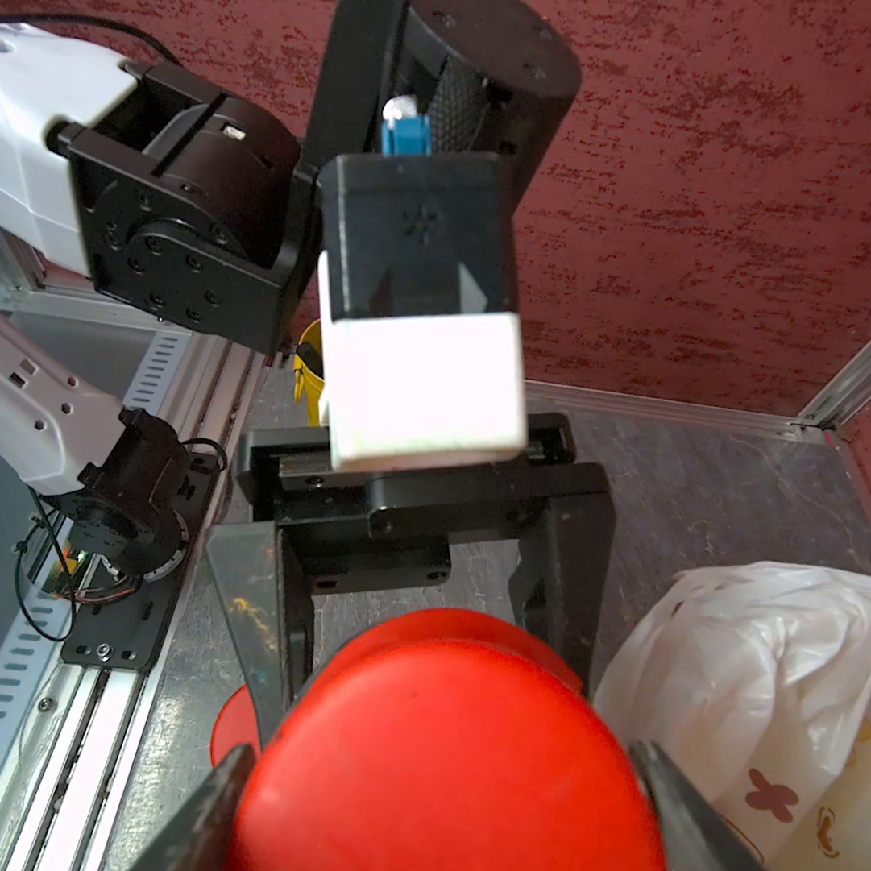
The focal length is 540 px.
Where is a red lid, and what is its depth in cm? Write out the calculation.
Pixel: (445, 831)
Endpoints: (247, 787), (640, 789)
Apparent size = √((640 − 247)² + (789 − 787)²) = 393 px
True size ≈ 5.5 cm
Distance from the camera = focal length × true size / apparent size = 540 × 5.5 / 393 = 7.6 cm
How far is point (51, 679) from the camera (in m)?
0.428
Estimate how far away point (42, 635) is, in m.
0.434
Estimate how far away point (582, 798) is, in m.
0.073
